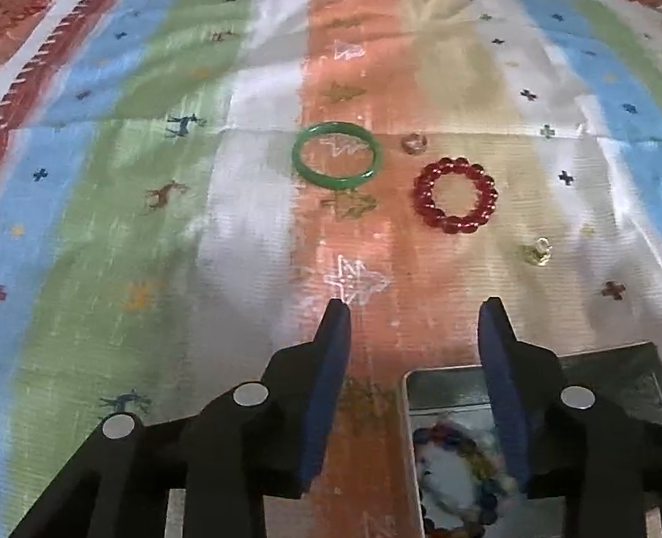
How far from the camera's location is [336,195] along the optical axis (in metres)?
0.33

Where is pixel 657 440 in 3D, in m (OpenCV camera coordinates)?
(0.058, 0.035, 0.063)

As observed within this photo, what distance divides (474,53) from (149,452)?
0.50m

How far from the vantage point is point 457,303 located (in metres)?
0.28

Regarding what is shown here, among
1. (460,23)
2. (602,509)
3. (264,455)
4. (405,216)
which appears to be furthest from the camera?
(460,23)

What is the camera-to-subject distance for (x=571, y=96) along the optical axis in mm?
405

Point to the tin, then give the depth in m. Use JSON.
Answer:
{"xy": [639, 369], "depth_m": 0.198}

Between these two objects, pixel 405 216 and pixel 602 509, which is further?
pixel 405 216

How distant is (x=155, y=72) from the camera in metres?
0.41

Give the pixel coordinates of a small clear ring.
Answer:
(536,251)

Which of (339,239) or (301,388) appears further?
(339,239)

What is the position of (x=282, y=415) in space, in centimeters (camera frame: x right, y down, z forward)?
(-1.0, 2.8, 8.4)

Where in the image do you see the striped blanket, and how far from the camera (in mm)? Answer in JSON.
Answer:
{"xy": [128, 189], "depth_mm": 323}

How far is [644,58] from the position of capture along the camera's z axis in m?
0.49

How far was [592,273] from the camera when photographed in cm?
29.9

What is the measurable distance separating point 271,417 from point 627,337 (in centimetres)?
28.3

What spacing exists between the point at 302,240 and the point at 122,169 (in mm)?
165

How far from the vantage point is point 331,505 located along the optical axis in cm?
21.4

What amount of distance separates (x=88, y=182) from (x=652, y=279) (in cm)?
45.8

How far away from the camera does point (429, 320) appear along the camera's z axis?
27.7 cm
